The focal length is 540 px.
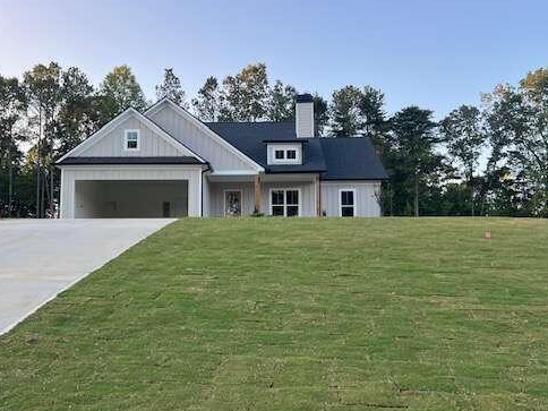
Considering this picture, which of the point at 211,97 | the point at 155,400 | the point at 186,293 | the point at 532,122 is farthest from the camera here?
the point at 211,97

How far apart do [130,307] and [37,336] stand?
139 centimetres

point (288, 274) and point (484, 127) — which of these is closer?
point (288, 274)

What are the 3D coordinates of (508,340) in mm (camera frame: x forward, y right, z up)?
(6193, 2679, -1539)

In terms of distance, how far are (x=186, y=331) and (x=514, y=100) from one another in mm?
46719

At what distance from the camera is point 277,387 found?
4.72 m

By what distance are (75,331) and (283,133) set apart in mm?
23368

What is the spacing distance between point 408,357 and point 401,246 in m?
6.67

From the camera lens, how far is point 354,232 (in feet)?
45.9

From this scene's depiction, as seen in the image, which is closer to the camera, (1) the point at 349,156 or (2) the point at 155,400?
(2) the point at 155,400

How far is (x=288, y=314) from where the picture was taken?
7014 millimetres

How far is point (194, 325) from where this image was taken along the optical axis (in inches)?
256

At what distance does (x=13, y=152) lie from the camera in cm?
4482

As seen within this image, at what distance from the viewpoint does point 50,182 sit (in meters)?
45.9

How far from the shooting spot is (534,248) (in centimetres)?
1202

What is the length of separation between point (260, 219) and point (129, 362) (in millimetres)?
11990

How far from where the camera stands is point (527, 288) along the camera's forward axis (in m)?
8.58

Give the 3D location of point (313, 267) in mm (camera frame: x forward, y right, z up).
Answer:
(9792, 708, -1135)

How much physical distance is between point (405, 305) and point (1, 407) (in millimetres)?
5185

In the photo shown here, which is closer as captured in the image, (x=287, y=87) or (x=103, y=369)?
(x=103, y=369)

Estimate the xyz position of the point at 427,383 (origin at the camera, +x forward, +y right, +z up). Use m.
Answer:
(4.88, 1.39, -1.61)

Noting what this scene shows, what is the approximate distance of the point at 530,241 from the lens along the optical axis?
12.9 meters

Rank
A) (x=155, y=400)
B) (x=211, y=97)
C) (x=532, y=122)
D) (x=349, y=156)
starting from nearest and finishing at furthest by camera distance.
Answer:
1. (x=155, y=400)
2. (x=349, y=156)
3. (x=532, y=122)
4. (x=211, y=97)
